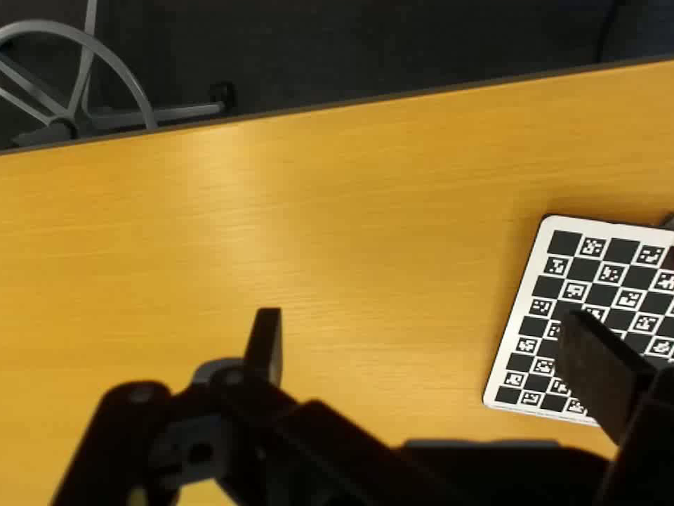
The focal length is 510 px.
Could you estimate how much farther point [2, 122] is from the camera than point [110, 268], in cm? Tell me briefly. Answer: It's 108.3 cm farther away.
Could you estimate how much farther point [23, 346] is from the camera than point [418, 281], in cm? Tell me briefly. Answer: It's 11.0 cm farther away.
Could you estimate how much farther point [22, 136] is from the camera than point [371, 236], in cm? Tell me briefly. Answer: It's 102.0 cm farther away.
Please tell me the depth of point [221, 183] as seen from the camera. Use cm. Tell me briefly. Answer: Somewhere near 42.4 cm.
what is distance between point [2, 122] and point [23, 346]
Use cm. Tell me briefly. Answer: 132.6 cm or so.
What is the direct line distance between point [110, 268] and point [221, 183], in cm? Tell me briefly. Answer: Estimated: 15.0 cm.
how far is it point [371, 236] to point [418, 281]
Use cm. Tell me briefly. Answer: I get 5.7 cm.
